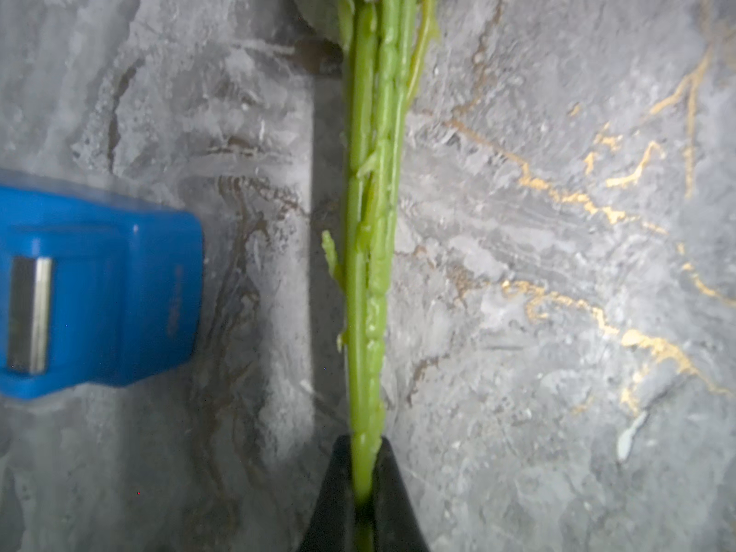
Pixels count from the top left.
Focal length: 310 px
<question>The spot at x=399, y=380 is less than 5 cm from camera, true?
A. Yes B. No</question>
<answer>B</answer>
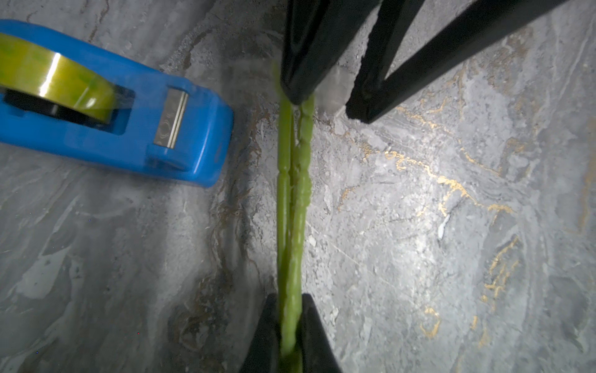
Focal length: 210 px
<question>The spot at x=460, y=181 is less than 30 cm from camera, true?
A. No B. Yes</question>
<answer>B</answer>
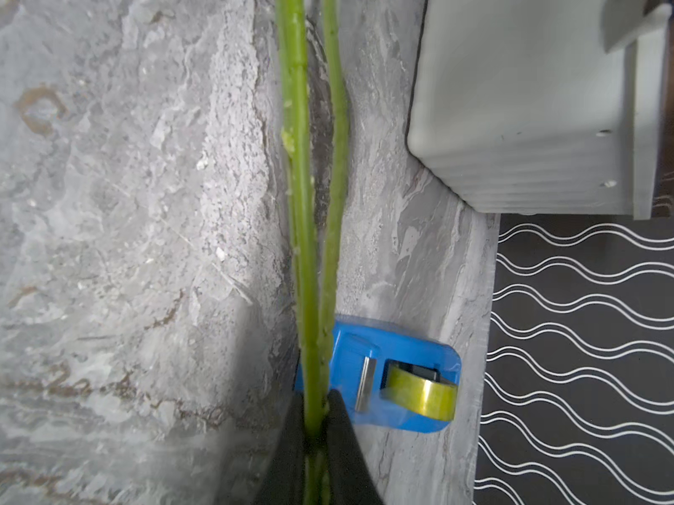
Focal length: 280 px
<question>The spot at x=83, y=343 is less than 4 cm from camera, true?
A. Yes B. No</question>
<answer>B</answer>
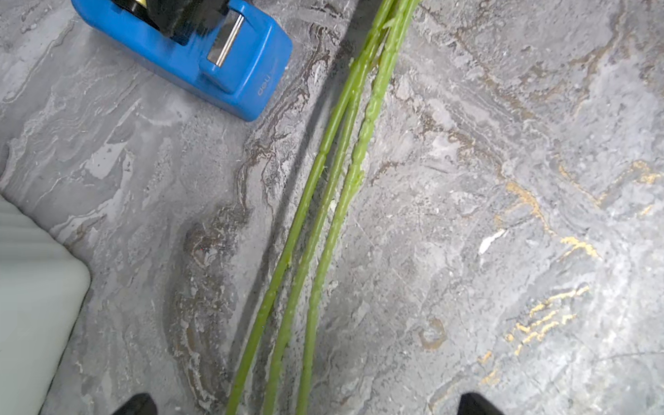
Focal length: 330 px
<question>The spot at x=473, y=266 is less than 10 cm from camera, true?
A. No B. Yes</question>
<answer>A</answer>
